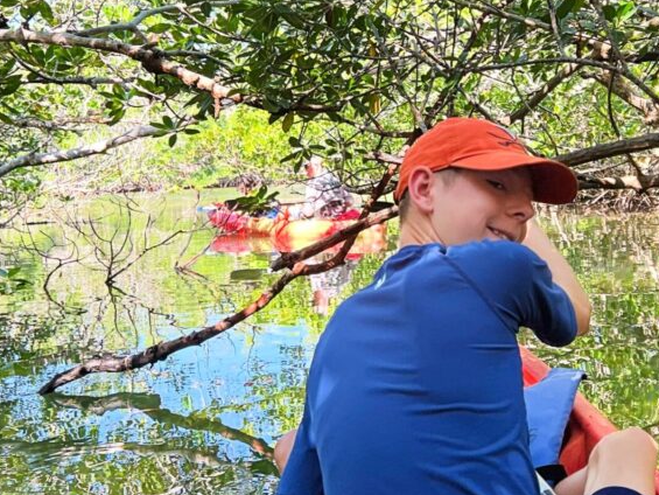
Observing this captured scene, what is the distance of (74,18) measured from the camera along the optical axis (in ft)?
19.4

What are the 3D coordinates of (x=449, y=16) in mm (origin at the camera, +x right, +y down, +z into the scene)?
(718, -1382, 4960)

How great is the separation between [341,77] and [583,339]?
2.63 m

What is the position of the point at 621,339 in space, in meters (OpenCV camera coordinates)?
(1.95, 0.62, 5.57)

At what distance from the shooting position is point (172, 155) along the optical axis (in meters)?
23.0

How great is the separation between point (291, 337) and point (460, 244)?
483 centimetres

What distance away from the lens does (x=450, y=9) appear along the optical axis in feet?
14.9

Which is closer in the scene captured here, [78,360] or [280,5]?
[280,5]

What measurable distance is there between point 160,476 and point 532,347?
9.84 feet

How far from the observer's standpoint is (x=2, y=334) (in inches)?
290

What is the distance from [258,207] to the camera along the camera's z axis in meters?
4.49

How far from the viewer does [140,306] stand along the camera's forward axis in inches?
319

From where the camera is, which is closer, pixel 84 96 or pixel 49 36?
pixel 49 36

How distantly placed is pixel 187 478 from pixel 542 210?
40.1ft

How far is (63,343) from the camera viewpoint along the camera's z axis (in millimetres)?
6786

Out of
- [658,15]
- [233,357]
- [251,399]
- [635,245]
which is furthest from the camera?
[635,245]

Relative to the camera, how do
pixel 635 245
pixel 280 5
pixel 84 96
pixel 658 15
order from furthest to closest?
pixel 635 245, pixel 84 96, pixel 658 15, pixel 280 5

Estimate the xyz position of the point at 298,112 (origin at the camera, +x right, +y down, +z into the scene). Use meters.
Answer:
(-0.15, -0.65, 4.11)

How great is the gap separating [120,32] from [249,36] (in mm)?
697

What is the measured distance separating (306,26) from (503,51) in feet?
5.05

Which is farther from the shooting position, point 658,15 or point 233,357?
point 233,357

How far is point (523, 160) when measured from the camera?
5.55ft

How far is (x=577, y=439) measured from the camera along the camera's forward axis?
274 cm
